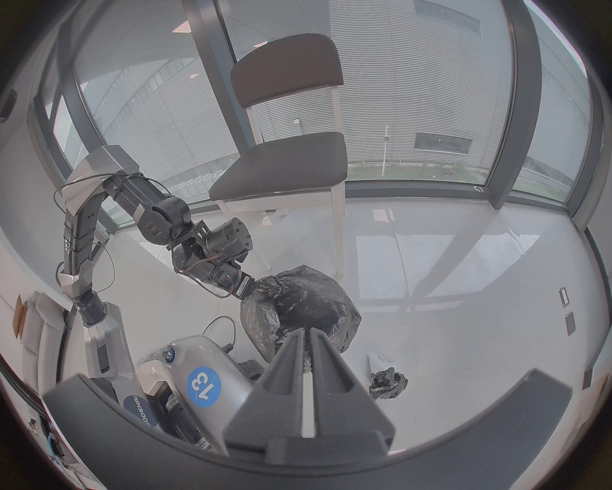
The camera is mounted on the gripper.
The depth gap between point (329, 164) and the farther point (257, 159) is 11.8 cm.
The distance between the camera and point (377, 107) comes out to 59.2 cm.
The photo places point (293, 240) at a depth of 83.4 cm.
The photo places point (280, 100) at a depth of 59.9 cm.
From the viewpoint of this photo, point (282, 189) is 36.1 cm away.
The distance separating point (280, 100) and point (282, 189) is roughly 59.3 cm.
Along the camera's viewing axis, point (451, 253) is 60.1 cm out.
The actual distance between point (257, 159) and point (293, 240) is close to 44.8 cm.
